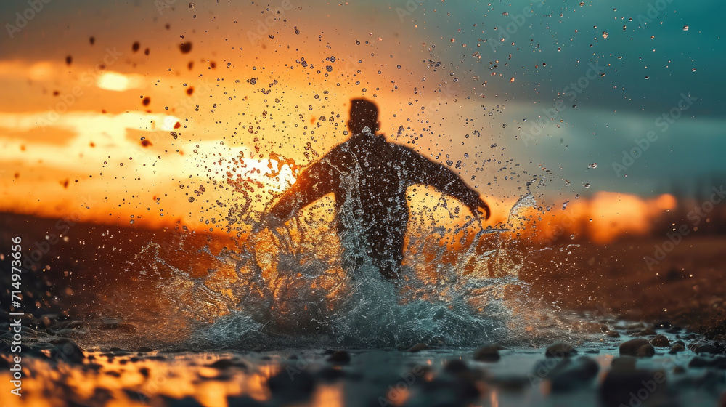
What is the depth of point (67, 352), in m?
3.512
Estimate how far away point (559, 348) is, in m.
3.740
